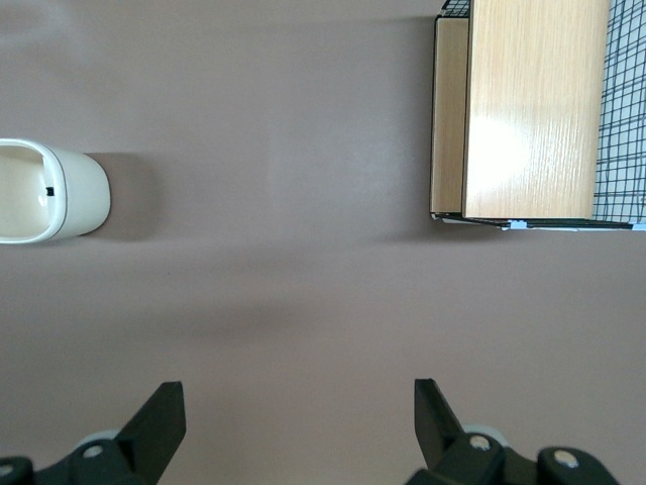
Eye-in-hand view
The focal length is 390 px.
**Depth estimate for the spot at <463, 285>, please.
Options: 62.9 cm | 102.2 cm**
62.9 cm

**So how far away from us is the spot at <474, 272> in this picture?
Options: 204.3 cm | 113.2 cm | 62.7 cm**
62.7 cm

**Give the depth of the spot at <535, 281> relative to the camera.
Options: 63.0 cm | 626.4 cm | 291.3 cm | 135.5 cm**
63.0 cm

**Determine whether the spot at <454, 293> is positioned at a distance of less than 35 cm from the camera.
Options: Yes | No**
No

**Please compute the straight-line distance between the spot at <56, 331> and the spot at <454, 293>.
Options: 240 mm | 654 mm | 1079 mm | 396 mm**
654 mm

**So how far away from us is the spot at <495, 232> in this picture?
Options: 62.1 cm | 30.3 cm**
62.1 cm

